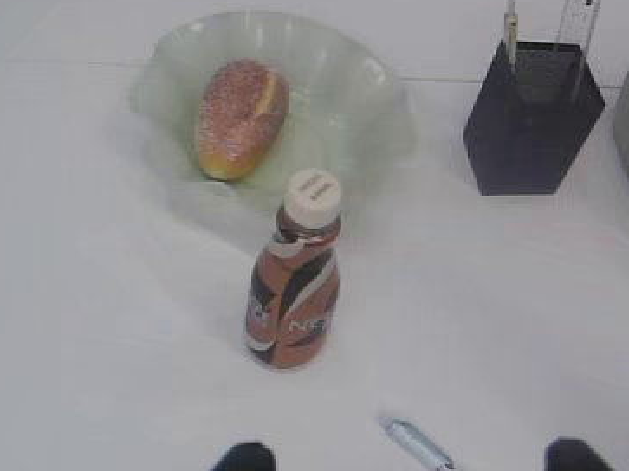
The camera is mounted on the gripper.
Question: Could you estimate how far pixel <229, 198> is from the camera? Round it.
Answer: The camera is 65 centimetres from pixel <229, 198>.

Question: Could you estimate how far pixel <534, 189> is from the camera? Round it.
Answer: The camera is 72 centimetres from pixel <534, 189>.

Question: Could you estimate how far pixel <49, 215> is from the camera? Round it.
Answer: The camera is 64 centimetres from pixel <49, 215>.

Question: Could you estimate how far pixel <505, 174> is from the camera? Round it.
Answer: The camera is 70 centimetres from pixel <505, 174>.

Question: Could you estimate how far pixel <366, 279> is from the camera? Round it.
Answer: The camera is 65 centimetres from pixel <366, 279>.

